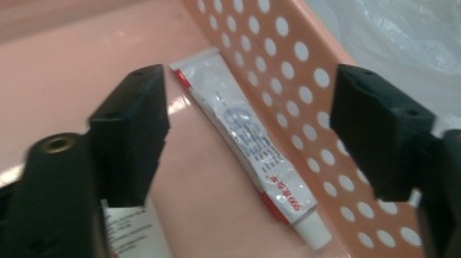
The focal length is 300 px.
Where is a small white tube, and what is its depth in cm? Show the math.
Position in the image: (250, 141)
Opposite edges: (191, 56), (324, 244)
Size in the image = √((324 − 191)² + (244 − 56)²) = 230 px
True size ≈ 13.1 cm
Depth = focal length × true size ÷ size in the image = 300 × 13.1 ÷ 230 = 17.1 cm
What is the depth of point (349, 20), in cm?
24.0
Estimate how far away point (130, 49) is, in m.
0.19
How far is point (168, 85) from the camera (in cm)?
18.8
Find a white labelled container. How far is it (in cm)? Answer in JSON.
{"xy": [137, 234], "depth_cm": 13.0}
